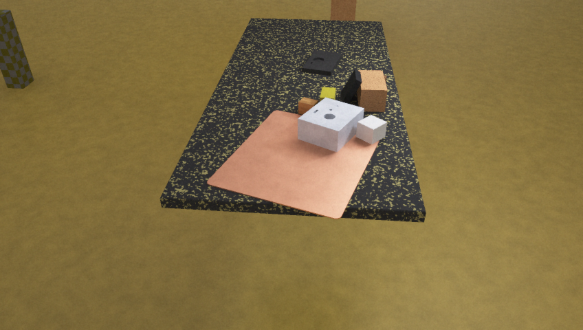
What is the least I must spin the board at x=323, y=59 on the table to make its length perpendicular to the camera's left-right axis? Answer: 18°
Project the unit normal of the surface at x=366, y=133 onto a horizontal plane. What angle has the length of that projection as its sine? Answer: 90°
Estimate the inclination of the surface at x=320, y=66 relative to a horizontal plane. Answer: 1°
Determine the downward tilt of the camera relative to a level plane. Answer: 35°
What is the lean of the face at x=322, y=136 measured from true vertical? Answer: 0°
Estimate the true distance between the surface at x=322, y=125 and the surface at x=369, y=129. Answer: 0.11 m
